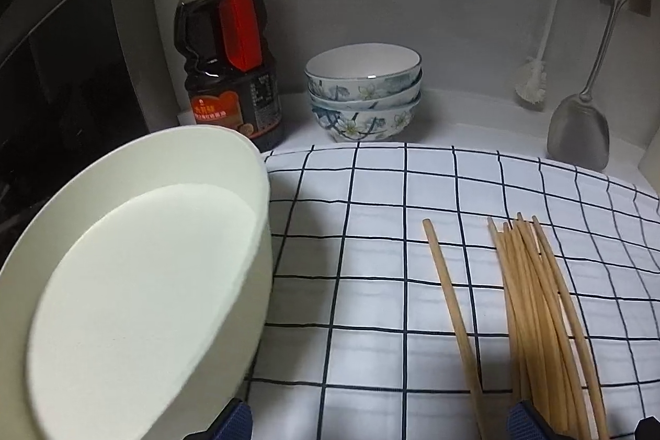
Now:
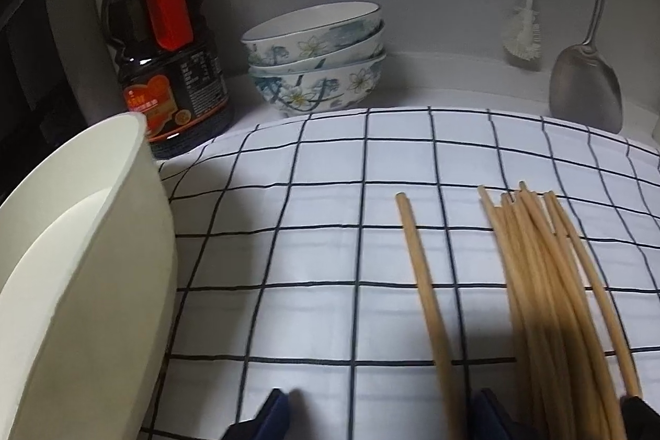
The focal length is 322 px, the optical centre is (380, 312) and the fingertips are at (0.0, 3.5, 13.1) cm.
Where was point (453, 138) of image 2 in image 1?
[470, 175]
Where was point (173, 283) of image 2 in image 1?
[271, 271]
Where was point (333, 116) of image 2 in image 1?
[378, 147]
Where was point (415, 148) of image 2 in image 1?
[442, 182]
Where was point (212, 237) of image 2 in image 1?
[289, 237]
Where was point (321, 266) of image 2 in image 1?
[378, 266]
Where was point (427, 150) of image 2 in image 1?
[451, 185]
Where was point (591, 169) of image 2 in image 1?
[575, 202]
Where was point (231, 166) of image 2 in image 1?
[298, 180]
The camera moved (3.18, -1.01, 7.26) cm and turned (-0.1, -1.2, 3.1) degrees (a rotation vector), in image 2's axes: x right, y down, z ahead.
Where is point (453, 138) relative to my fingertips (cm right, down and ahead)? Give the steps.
Match in image 1: (470, 175)
Lens distortion: too large to triangulate
Depth ≈ 20.2 cm
Right of the camera ≈ 5.2 cm
Down from the camera ≈ -12.4 cm
From the fingertips = (right, down, depth) - fingertips = (5.2, -12.4, 20.2) - (0.0, 3.5, 13.1) = (5.2, -15.9, 7.1) cm
Between the fingers? no
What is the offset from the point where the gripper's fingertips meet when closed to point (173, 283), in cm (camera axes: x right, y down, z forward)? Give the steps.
Match in image 1: (271, 271)
Lens distortion: too large to triangulate
Depth ≈ 13.5 cm
Right of the camera ≈ -10.3 cm
Down from the camera ≈ -1.4 cm
From the fingertips = (right, down, depth) - fingertips = (-10.3, -1.4, 13.5) - (0.0, 3.5, 13.1) = (-10.3, -4.9, 0.4) cm
Between the fingers? no
